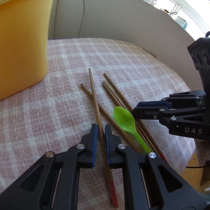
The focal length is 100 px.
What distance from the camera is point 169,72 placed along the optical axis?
0.283 m

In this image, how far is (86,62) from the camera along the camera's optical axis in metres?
0.179

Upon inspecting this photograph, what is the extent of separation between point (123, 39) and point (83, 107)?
36.2 cm

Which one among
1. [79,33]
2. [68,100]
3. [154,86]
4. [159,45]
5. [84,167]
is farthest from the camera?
[79,33]

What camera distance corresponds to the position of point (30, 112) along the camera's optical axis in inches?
4.10

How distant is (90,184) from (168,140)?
0.518ft

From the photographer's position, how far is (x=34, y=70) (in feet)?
0.339

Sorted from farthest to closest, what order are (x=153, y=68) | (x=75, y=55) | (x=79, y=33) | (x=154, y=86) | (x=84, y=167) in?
(x=79, y=33) > (x=153, y=68) > (x=154, y=86) > (x=75, y=55) > (x=84, y=167)

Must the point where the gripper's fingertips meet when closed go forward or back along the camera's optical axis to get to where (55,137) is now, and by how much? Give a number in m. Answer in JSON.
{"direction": "back", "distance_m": 0.027}

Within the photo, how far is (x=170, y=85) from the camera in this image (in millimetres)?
247

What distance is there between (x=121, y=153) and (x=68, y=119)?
0.079 meters

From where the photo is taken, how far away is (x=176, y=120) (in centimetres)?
8.1

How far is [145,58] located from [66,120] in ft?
0.944

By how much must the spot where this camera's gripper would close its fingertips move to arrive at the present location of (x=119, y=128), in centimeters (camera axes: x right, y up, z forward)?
(2.8, -0.2, 0.4)

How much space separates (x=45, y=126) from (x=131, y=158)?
0.103 metres

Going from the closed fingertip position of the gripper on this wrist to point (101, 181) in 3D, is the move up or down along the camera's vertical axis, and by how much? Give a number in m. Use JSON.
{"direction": "down", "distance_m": 0.063}

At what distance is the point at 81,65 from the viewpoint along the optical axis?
6.71 inches

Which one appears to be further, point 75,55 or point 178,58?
point 178,58

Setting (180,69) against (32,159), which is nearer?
(32,159)

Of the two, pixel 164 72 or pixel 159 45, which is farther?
pixel 159 45

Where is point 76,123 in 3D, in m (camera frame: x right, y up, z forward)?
(-0.036, -0.024, 0.121)

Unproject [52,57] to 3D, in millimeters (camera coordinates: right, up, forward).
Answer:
(-101, 93, 159)

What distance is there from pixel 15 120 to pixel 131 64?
0.259 m

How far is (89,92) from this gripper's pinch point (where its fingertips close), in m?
0.054

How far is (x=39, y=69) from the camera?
4.34 inches

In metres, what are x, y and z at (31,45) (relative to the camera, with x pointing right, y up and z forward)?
(-0.078, 0.063, 0.070)

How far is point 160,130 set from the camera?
6.30 inches
